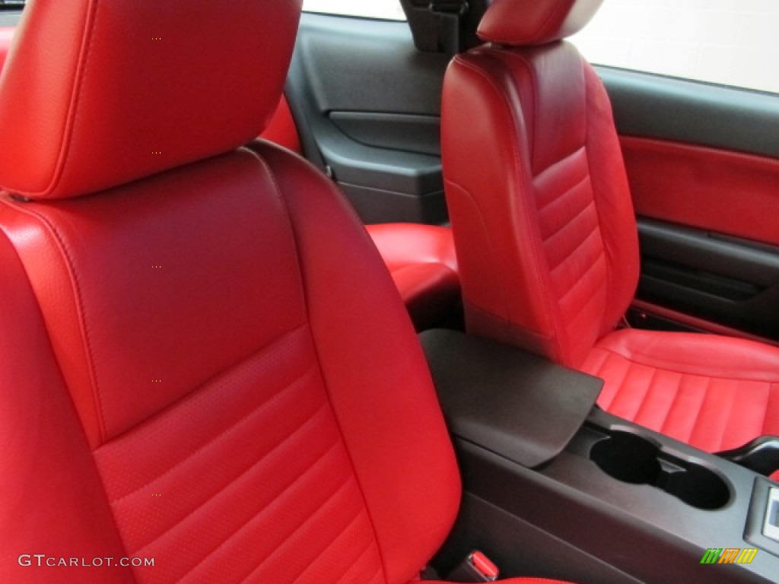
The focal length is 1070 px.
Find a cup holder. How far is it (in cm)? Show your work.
Location: (658, 469)
Endpoints: (592, 445), (728, 497)
Span in the image = sqrt((728 - 592)^2 + (497 - 445)^2) = 146 px
True span: about 18.1 cm
Distance from the camera = focal length * true span / span in the image = 1070 * 18.1 / 146 = 132.7 cm
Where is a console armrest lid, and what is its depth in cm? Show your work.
Location: (507, 396)
Endpoints: (426, 356), (577, 429)
Span in the image = sqrt((577 - 426)^2 + (429 - 356)^2) = 168 px
True span: about 21.2 cm
Distance from the camera = focal length * true span / span in the image = 1070 * 21.2 / 168 = 135.0 cm
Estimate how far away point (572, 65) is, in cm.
153.6
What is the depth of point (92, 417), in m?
0.978
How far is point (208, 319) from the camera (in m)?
1.048
